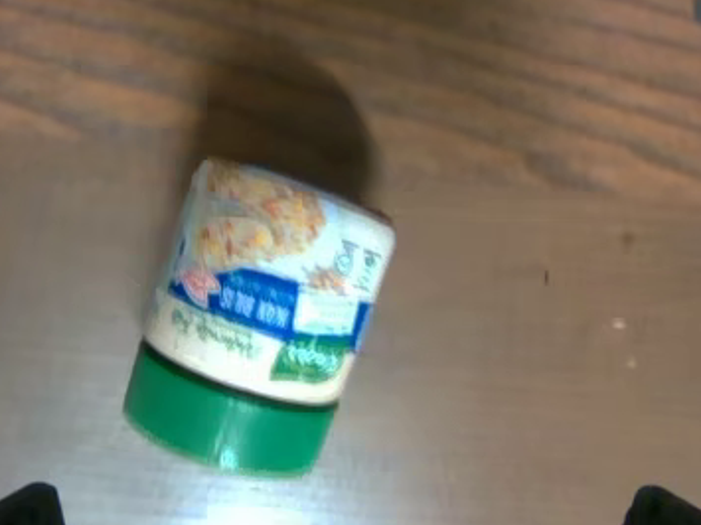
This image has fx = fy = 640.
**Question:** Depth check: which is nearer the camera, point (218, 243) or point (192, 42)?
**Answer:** point (218, 243)

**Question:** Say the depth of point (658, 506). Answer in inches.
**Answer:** 3.4

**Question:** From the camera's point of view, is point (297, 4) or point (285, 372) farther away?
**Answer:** point (297, 4)

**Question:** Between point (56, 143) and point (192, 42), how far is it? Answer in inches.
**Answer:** 2.3

